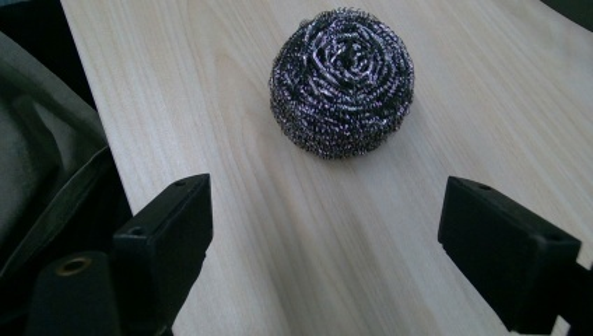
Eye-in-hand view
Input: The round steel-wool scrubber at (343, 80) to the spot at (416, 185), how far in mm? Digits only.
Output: 65
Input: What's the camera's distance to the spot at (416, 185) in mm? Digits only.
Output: 147
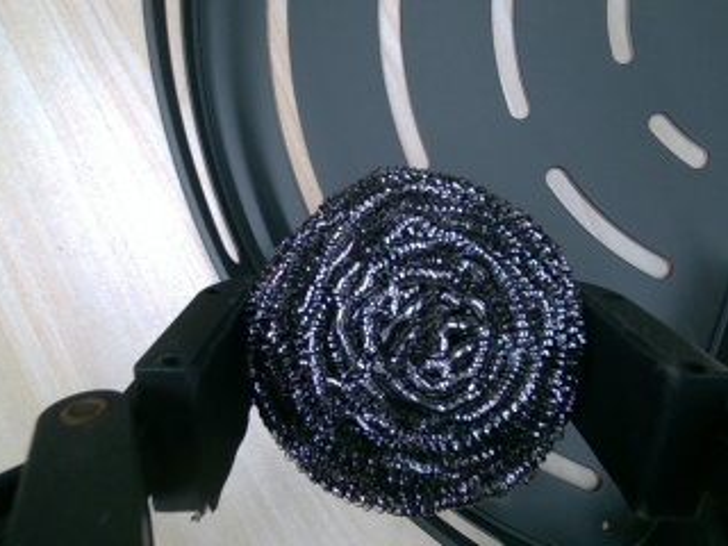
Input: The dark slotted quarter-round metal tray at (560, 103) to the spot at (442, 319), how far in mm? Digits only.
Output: 141
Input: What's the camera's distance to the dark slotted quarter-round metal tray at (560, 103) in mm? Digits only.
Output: 177
